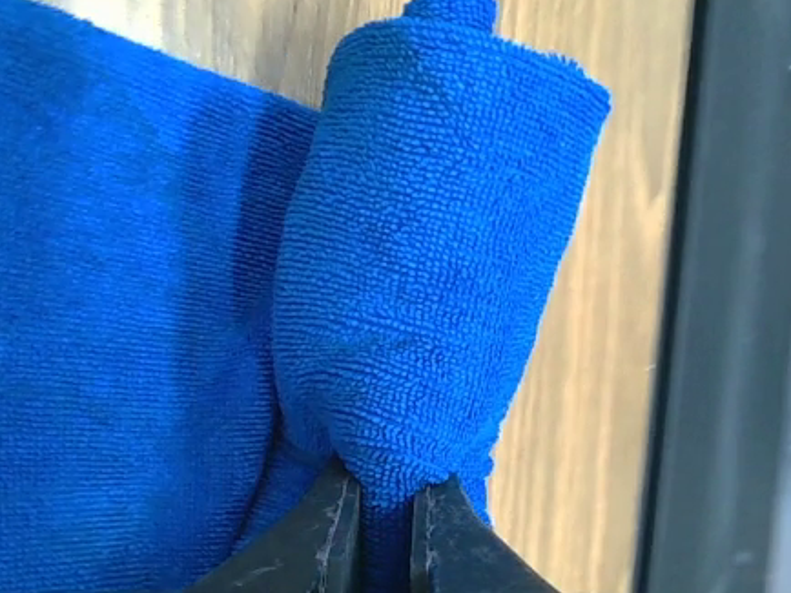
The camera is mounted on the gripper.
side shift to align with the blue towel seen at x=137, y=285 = 4.6 centimeters left.
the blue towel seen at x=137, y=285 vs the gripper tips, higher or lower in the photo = Higher.
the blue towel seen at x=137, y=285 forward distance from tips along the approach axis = 1.5 centimeters.
